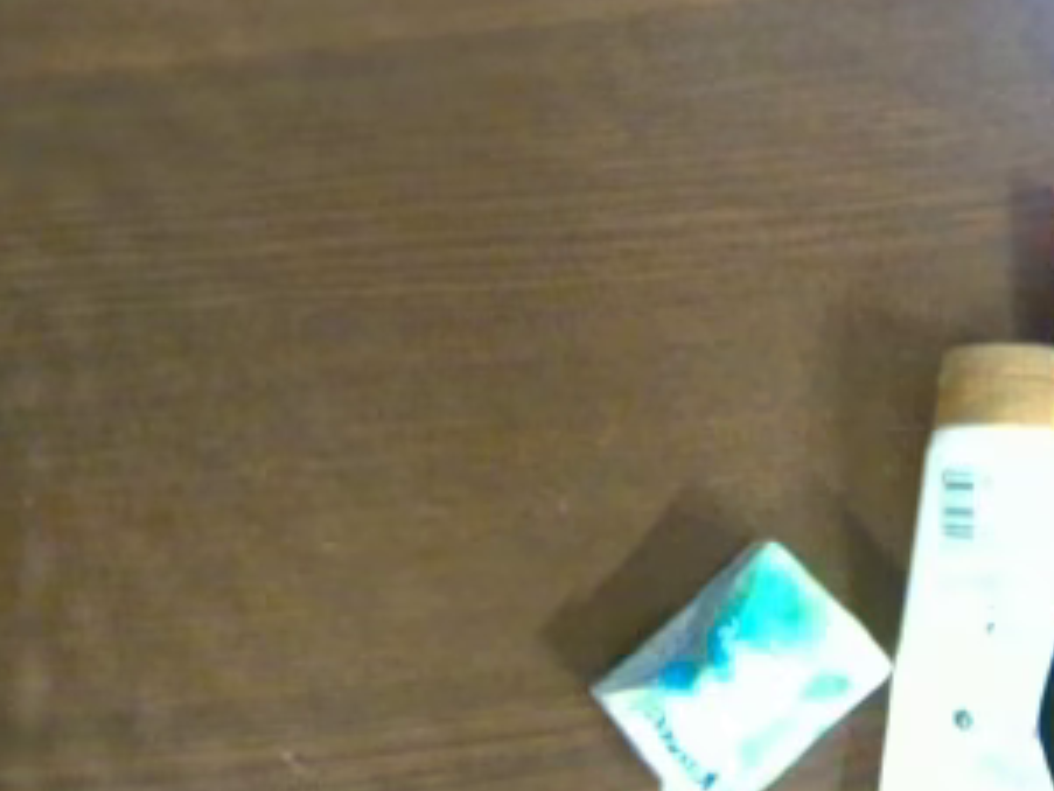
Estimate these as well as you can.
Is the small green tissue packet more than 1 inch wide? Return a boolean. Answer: True
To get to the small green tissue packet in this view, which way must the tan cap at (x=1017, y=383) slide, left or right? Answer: Left.
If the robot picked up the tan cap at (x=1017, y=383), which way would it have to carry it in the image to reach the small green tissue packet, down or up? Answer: Down.
